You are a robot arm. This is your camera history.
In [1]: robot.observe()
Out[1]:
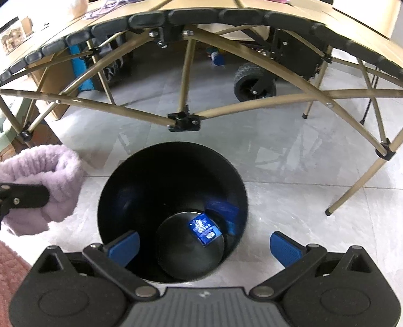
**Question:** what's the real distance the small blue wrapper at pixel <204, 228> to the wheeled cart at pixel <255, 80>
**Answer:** Roughly 57.1 centimetres.

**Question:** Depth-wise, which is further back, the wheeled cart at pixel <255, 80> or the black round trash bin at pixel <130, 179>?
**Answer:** It would be the wheeled cart.

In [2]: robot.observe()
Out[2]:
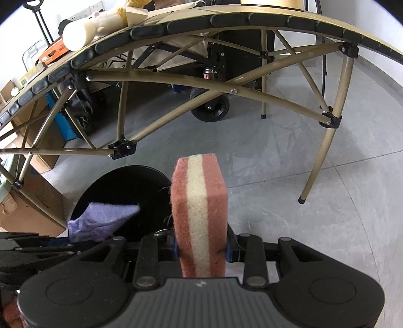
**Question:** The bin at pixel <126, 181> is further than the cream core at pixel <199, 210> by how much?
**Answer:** The gap is 26.4 centimetres.

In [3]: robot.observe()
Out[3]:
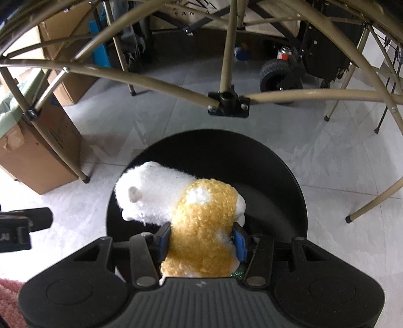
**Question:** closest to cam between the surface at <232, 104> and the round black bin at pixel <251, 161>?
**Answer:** That would be the surface at <232, 104>.

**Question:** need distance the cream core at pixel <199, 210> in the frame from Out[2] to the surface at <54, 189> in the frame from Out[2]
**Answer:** Somewhere around 87.8 centimetres.

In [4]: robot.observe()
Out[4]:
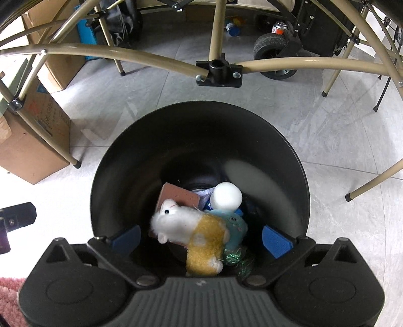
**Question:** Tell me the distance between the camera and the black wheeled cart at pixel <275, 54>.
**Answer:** That's 51.0 centimetres.

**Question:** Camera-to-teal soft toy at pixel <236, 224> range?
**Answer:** The depth is 31.2 centimetres.

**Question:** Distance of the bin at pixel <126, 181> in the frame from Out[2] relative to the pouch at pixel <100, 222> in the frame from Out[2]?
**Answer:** Around 15.2 centimetres.

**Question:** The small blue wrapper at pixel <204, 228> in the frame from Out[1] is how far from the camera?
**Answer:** That's 48.7 centimetres.

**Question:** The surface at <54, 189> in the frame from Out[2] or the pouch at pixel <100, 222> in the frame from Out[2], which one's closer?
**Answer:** The pouch at pixel <100, 222> in the frame from Out[2] is closer to the camera.

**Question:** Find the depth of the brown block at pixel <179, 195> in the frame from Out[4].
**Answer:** I'd say 33.6 centimetres.

